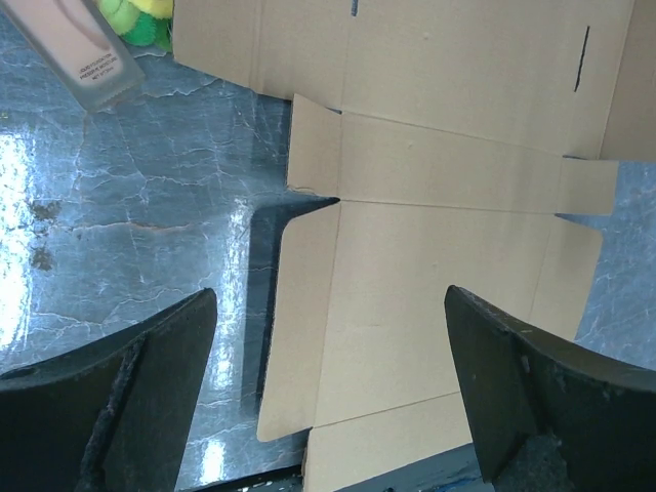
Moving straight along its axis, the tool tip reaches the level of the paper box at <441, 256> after 0.13 m.
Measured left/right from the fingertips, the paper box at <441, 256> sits 0.09 m to the right.
